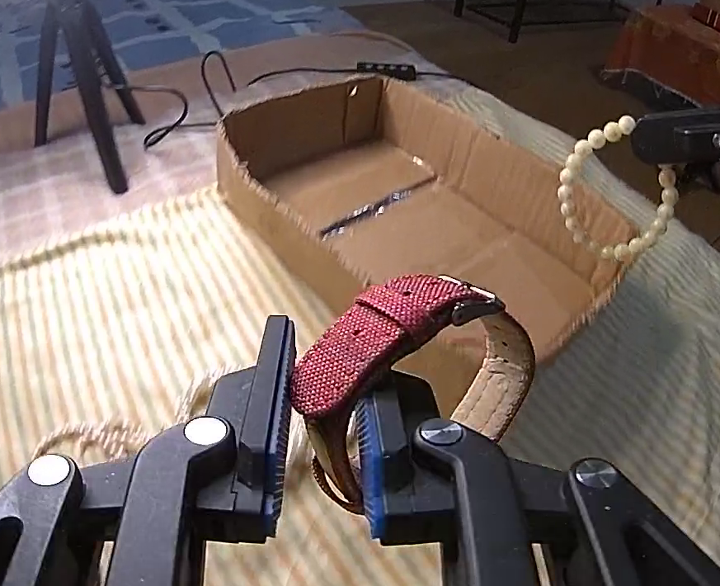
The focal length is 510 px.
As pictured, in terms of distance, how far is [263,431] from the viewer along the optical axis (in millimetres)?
84

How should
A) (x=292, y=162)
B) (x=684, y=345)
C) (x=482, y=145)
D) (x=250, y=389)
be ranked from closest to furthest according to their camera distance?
(x=250, y=389), (x=684, y=345), (x=482, y=145), (x=292, y=162)

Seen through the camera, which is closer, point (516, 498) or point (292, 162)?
point (516, 498)

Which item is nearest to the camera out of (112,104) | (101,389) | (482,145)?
(101,389)

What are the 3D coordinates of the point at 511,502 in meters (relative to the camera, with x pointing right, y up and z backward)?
(0.023, -0.032, -0.070)

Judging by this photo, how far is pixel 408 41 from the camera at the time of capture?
1.59 meters

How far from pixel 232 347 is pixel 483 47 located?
1696 mm

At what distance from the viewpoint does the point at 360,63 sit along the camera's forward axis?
551 mm

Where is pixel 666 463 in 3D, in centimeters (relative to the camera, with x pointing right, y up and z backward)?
(18.1, -10.8, -25.1)

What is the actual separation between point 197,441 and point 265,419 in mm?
13

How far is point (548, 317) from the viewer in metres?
0.31

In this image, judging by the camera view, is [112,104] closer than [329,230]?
No

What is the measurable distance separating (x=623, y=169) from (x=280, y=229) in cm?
113.9

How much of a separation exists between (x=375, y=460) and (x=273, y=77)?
0.53m

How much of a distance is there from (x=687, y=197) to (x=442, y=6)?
1442mm

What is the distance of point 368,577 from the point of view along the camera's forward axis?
0.676 feet

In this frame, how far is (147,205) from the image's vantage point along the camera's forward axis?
357mm

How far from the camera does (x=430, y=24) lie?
176.0 cm

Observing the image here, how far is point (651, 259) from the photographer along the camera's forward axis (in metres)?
0.38

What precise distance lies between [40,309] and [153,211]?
0.11 m

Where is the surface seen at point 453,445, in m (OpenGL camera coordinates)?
(0.016, -0.026, -0.084)

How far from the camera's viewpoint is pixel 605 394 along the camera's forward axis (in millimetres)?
283

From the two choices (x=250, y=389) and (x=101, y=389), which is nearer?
(x=250, y=389)
